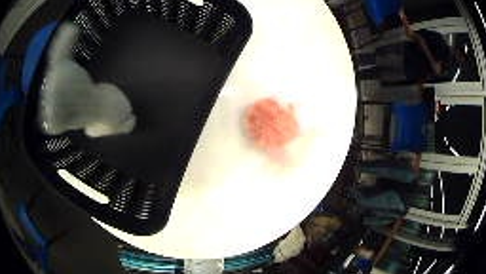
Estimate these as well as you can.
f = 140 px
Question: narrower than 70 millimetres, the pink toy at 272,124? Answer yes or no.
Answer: no

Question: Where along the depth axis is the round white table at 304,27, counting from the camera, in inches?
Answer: around 15.6 inches

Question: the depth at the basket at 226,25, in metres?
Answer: around 0.224 metres

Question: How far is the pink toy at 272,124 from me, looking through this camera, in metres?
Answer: around 0.255 metres

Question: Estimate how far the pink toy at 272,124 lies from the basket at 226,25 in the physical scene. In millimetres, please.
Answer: around 197 millimetres

